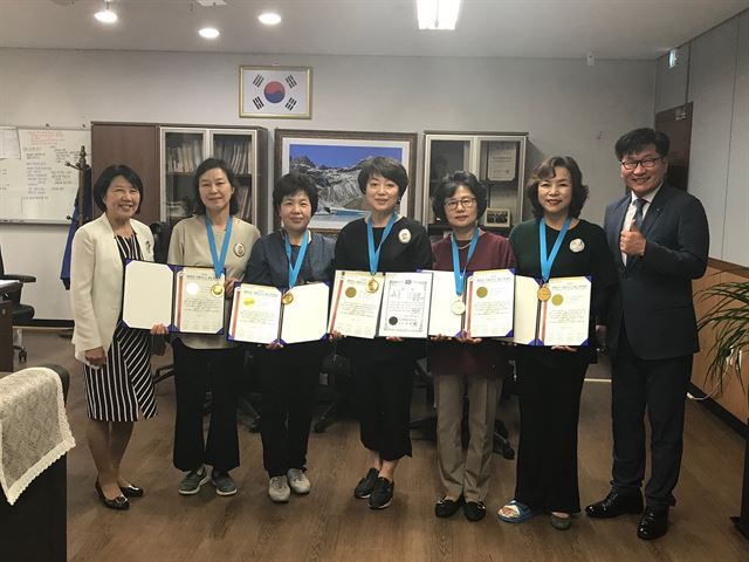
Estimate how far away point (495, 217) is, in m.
5.754
